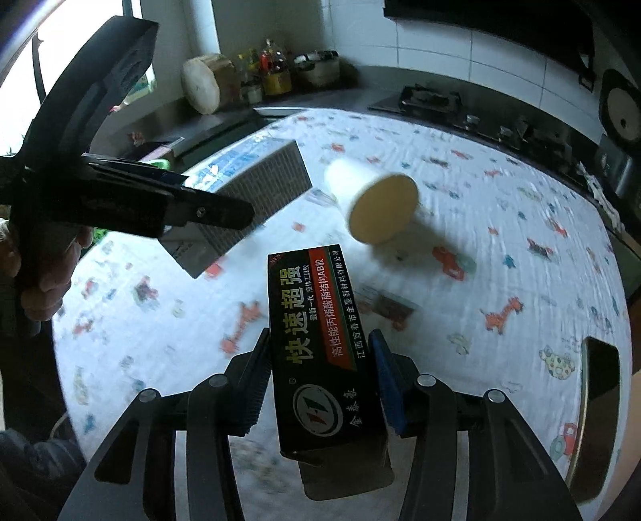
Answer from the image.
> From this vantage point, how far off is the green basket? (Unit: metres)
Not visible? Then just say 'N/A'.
N/A
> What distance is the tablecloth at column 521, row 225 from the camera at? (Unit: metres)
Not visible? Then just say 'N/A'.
0.23
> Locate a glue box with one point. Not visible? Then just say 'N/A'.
column 317, row 333
